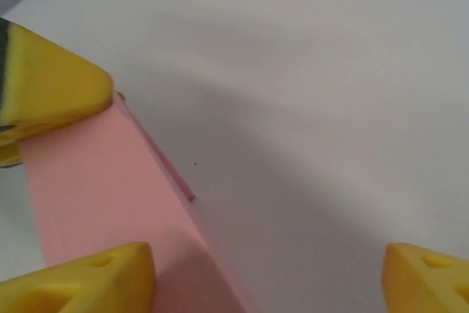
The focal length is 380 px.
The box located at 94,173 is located 7.1 cm from the end effector's fingertips.
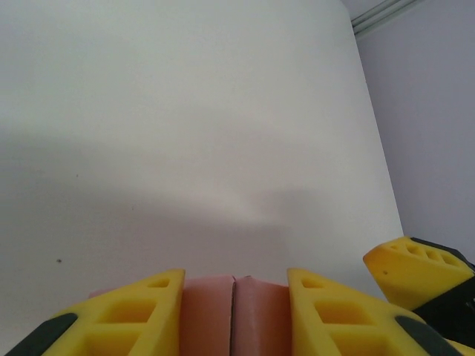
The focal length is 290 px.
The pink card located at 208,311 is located 1.8 cm from the end effector's fingertips.
